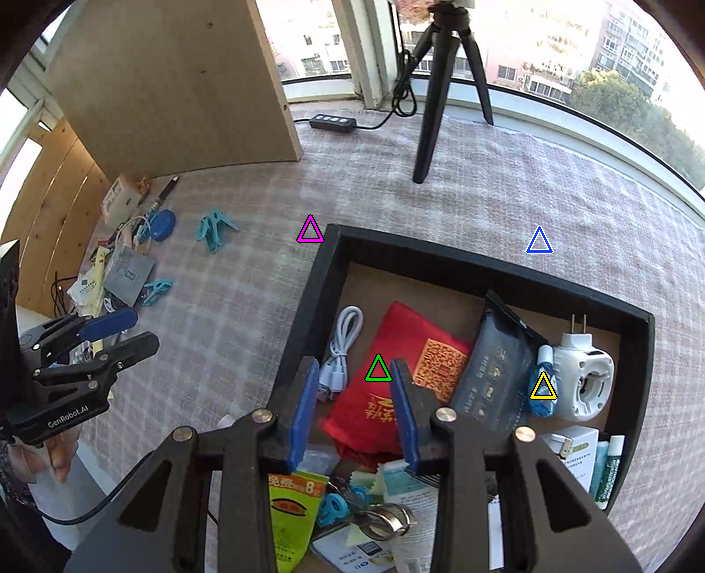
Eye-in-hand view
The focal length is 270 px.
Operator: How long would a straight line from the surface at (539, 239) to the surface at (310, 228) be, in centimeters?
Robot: 23.4 cm
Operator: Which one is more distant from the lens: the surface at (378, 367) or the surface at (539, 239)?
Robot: The surface at (539, 239)
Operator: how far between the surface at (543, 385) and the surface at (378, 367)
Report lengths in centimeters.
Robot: 11.9 cm
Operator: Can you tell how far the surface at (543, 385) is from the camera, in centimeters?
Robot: 14.7 cm
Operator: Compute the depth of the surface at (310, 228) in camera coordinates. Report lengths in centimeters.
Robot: 26.9 cm
